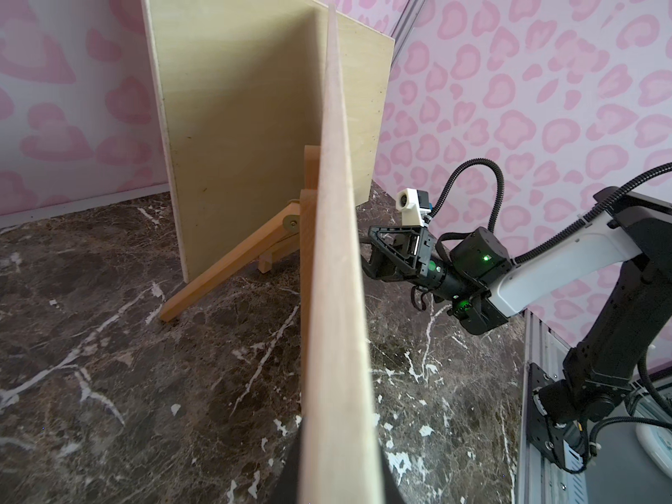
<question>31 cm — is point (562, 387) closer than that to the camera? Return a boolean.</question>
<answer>false</answer>
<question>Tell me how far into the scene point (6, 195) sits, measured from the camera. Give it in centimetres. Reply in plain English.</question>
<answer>From the viewpoint of this photo, point (6, 195) is 34.6 cm away.</answer>
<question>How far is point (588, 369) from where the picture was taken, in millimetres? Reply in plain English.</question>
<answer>Point (588, 369) has a depth from the camera of 449 mm.</answer>
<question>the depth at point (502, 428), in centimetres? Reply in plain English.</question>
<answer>Point (502, 428) has a depth from the camera of 49.1 cm.</answer>
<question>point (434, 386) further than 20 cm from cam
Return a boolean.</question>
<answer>true</answer>
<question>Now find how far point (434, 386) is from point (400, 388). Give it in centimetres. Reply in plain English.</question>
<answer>The direct distance between point (400, 388) and point (434, 386) works out to 7.7 cm.</answer>
